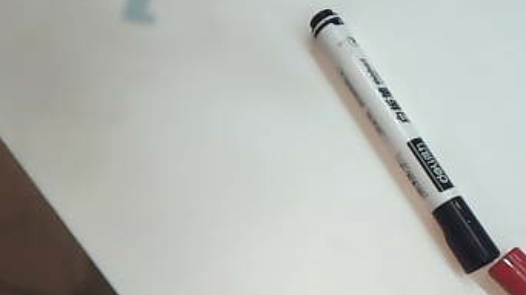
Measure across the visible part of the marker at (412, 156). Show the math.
Actual size ≈ 14.4 cm
Edges: (319, 14), (484, 264)
Size in the image = √((484 - 319)² + (264 - 14)²) = 300 px
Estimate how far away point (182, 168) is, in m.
0.35
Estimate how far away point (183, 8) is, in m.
0.37
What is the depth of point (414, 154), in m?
0.32
